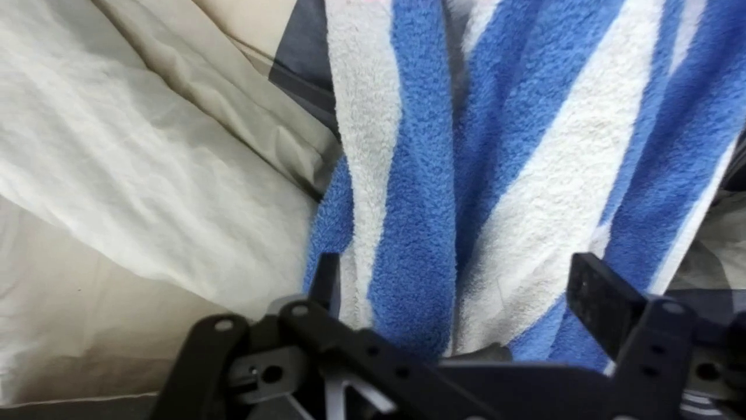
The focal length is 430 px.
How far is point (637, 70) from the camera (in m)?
0.209
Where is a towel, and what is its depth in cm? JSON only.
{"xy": [539, 114], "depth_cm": 21.6}
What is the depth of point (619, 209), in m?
0.300
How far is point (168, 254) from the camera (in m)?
0.255
